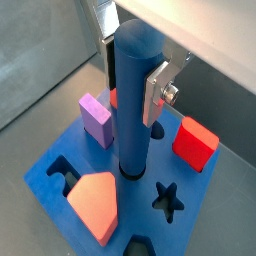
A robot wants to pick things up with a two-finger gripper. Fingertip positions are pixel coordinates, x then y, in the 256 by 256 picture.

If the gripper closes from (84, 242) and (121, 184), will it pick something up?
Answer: Yes

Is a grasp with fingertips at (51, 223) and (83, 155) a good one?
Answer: No

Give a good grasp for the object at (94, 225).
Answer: [[67, 225], [125, 192]]

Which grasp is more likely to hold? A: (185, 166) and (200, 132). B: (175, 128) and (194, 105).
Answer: A

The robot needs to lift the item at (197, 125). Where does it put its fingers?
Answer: [[170, 123], [216, 176]]

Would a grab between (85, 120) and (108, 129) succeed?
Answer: No

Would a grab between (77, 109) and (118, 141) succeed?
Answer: Yes

